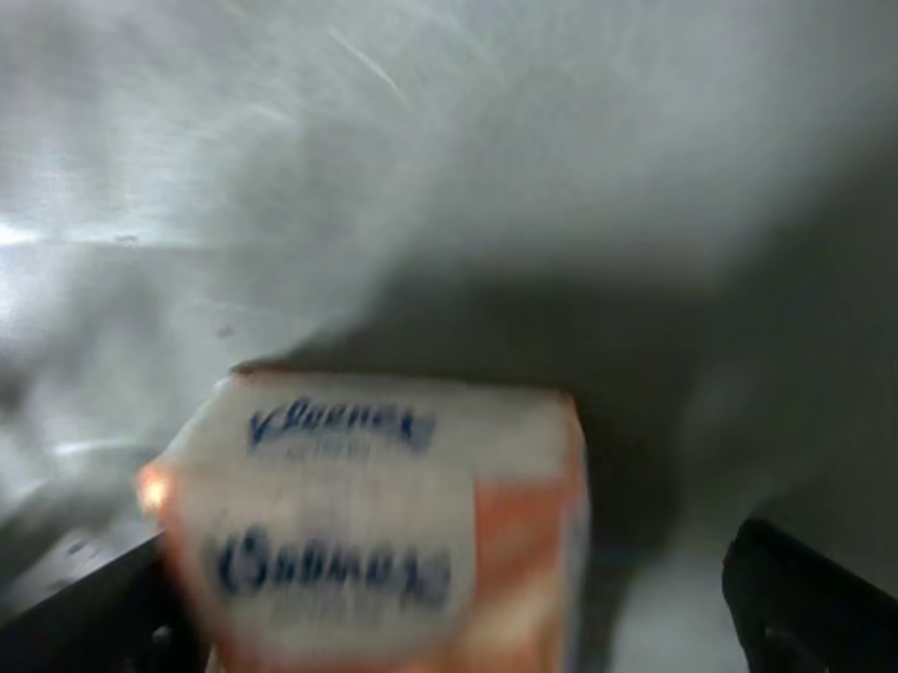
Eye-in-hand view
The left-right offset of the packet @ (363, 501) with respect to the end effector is 0.4 in left.
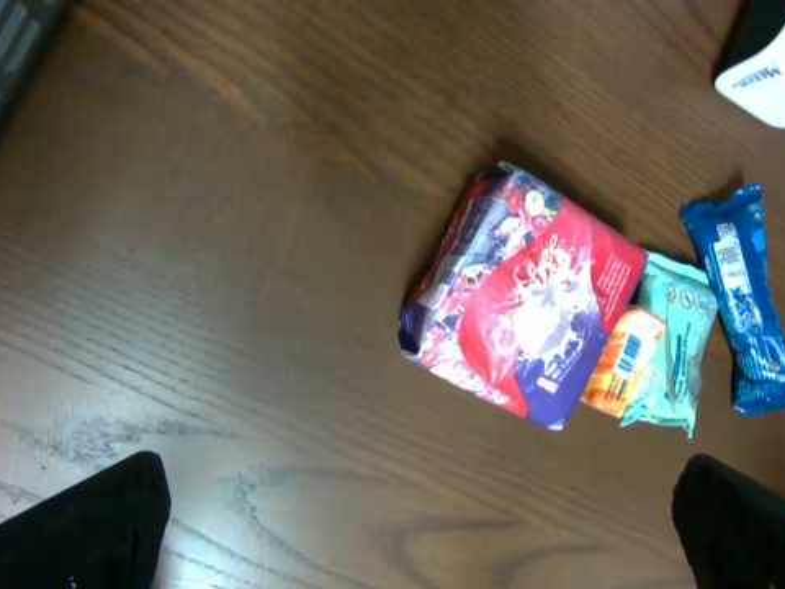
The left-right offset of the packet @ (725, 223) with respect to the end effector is 9.0 in right.
